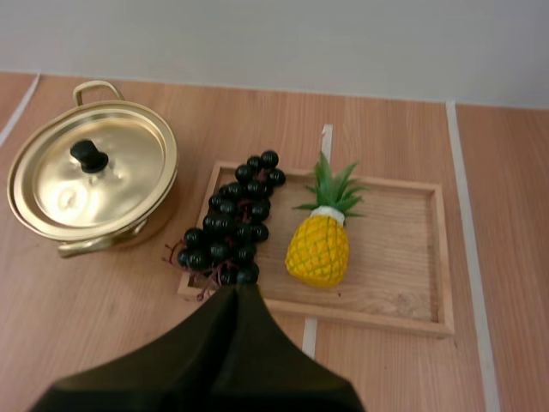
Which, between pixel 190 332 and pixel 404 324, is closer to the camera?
pixel 190 332

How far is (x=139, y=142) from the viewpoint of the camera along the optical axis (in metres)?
0.355

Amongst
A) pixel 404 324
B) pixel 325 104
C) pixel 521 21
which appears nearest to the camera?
pixel 404 324

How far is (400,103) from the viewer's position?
457 millimetres

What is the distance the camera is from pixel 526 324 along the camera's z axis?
320 mm

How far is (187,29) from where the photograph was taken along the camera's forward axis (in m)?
0.411

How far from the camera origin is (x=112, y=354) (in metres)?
0.323

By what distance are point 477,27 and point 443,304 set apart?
299 millimetres

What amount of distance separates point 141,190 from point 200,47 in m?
0.224

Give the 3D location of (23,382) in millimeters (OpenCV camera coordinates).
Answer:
(-243, 165, 314)

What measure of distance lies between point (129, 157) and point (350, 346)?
0.290 m

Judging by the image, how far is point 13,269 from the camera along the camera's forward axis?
1.207ft

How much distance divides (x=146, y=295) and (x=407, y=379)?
27.0 cm

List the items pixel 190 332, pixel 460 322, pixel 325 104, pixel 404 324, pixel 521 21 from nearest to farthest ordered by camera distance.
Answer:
pixel 190 332 < pixel 404 324 < pixel 460 322 < pixel 521 21 < pixel 325 104

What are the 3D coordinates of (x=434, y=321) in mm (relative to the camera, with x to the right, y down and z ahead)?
(150, 108, 317)

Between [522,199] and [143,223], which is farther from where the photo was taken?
[522,199]

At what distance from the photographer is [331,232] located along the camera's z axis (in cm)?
30.4

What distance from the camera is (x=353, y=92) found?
46.4cm

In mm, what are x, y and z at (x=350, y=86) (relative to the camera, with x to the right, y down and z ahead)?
(99, -169, 456)

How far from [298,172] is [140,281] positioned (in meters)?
0.211

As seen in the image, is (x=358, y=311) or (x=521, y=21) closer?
(x=358, y=311)

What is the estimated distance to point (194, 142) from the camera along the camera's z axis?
0.441 meters

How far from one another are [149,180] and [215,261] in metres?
0.107
